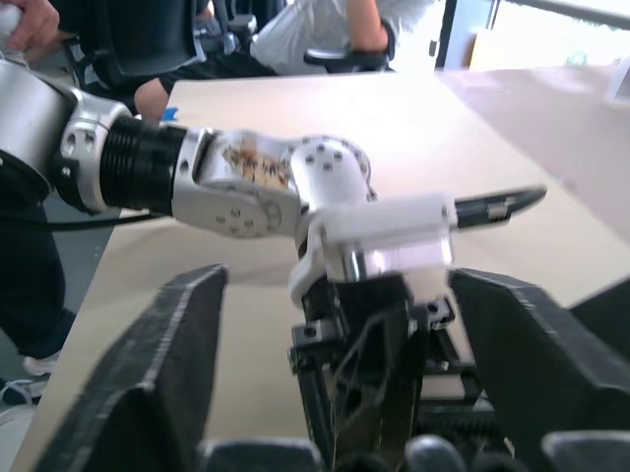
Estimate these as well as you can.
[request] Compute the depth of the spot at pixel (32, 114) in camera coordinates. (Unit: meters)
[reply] 0.206 meters
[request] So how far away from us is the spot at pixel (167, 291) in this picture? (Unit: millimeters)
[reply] 78 millimeters
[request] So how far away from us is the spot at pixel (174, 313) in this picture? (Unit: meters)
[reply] 0.071 meters
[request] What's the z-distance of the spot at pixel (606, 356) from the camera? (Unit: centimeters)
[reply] 6.3 centimeters
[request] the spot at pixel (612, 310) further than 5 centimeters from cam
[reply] yes
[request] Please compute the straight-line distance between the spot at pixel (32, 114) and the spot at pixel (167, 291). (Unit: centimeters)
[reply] 19.5 centimeters
